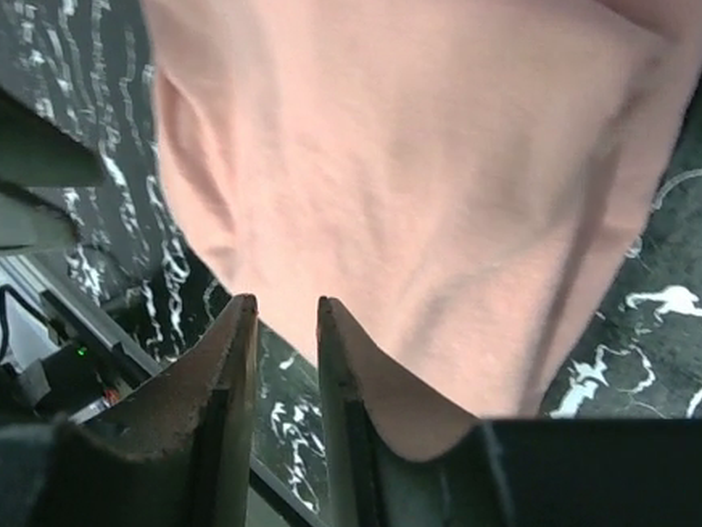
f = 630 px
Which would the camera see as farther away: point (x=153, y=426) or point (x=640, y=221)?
point (x=640, y=221)

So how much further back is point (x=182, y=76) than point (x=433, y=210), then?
roughly 7.4 centimetres

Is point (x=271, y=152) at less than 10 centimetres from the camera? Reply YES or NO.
NO

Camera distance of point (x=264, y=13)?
roughly 20.3 centimetres

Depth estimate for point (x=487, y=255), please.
roughly 17.9 centimetres

